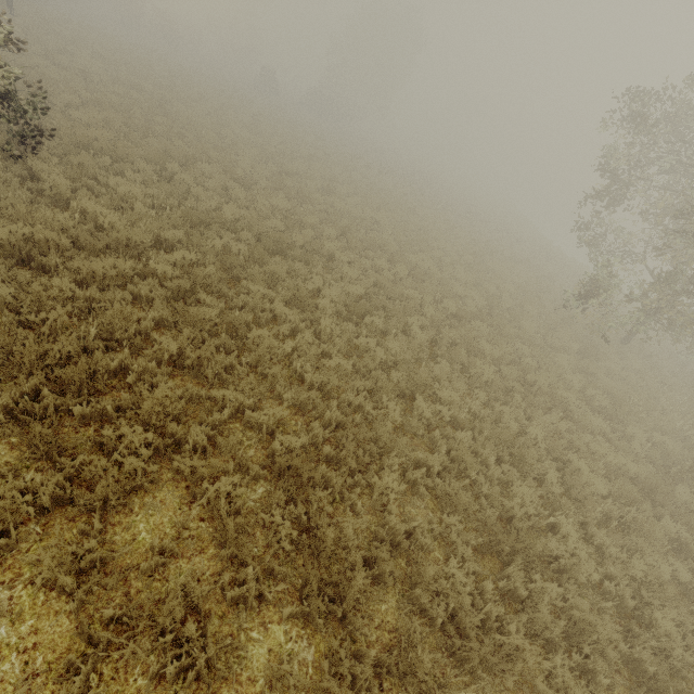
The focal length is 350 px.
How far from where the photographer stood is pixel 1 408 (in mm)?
4012

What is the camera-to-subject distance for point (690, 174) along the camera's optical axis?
1431cm

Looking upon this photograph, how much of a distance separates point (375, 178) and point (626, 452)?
2280 cm

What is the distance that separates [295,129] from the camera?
2694 centimetres

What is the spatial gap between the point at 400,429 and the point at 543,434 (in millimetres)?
3530

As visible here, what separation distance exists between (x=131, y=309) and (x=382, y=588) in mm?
5634

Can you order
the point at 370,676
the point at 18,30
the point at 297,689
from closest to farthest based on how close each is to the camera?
1. the point at 297,689
2. the point at 370,676
3. the point at 18,30

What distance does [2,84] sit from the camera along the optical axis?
7.23 meters

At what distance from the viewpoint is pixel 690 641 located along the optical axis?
5.21m

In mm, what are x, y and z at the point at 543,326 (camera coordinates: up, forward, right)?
(795, 13750, 7799)

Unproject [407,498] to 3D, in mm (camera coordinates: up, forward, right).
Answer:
(-2444, 5605, 972)

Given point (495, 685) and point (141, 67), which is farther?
point (141, 67)

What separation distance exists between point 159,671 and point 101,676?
58 centimetres

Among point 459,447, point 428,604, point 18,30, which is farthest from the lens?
point 18,30

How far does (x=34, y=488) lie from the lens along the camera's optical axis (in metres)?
3.61

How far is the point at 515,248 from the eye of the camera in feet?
83.3

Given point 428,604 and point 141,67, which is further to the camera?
point 141,67

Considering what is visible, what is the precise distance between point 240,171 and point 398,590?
14.1m

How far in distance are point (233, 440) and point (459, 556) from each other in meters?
3.54

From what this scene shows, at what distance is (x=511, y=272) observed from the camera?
18953mm

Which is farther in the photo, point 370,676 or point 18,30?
point 18,30

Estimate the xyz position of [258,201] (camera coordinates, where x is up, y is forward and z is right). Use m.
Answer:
(5.07, 12.05, -3.07)

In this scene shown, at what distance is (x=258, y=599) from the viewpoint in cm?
383
